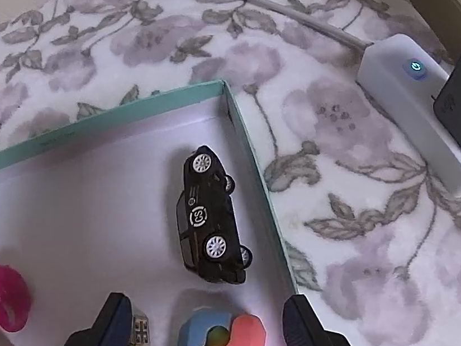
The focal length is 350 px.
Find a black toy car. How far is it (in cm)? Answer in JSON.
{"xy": [210, 216], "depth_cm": 16.5}
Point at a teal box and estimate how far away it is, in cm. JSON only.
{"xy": [86, 207], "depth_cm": 21.2}
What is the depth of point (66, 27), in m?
0.293
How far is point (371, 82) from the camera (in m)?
0.207
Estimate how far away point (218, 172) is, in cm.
17.4
